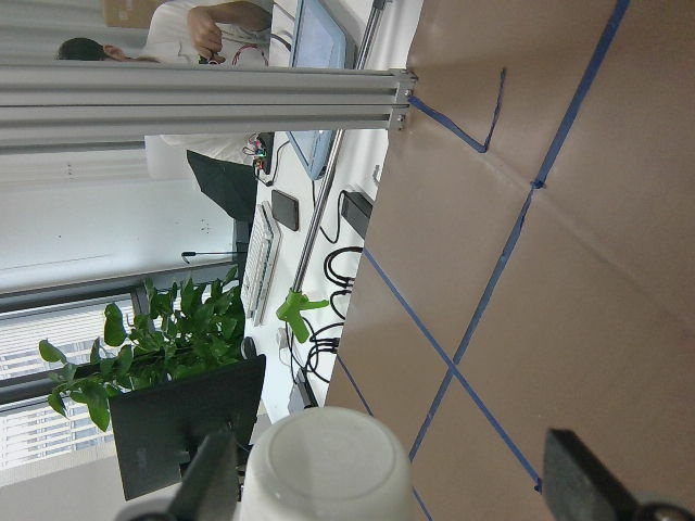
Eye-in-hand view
pixel column 622, row 258 depth from viewpoint (inches) = 15.4
pixel column 399, row 188 z-depth (inches) = 25.6
pixel column 152, row 422 observed depth (inches) = 40.8
